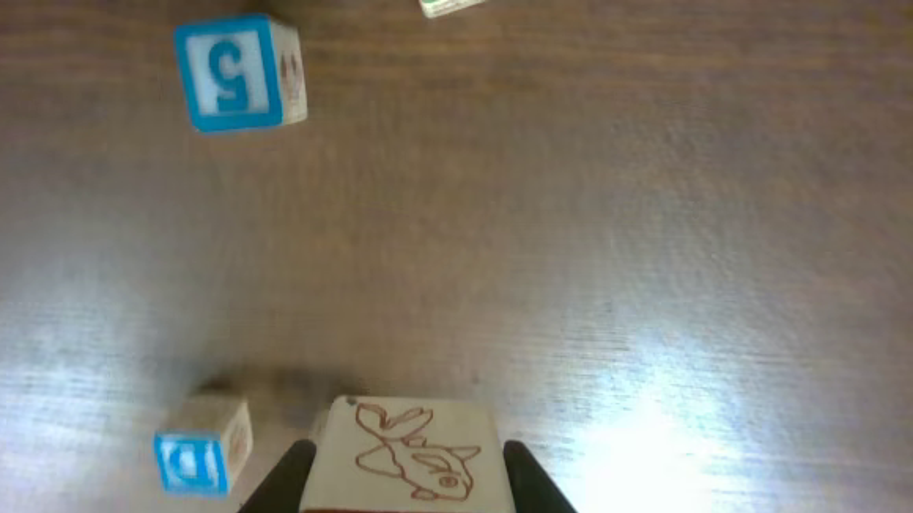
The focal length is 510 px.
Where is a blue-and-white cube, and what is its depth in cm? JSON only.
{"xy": [205, 438], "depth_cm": 20.6}
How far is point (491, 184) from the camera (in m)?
0.189
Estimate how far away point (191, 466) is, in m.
0.210
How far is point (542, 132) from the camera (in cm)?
18.1
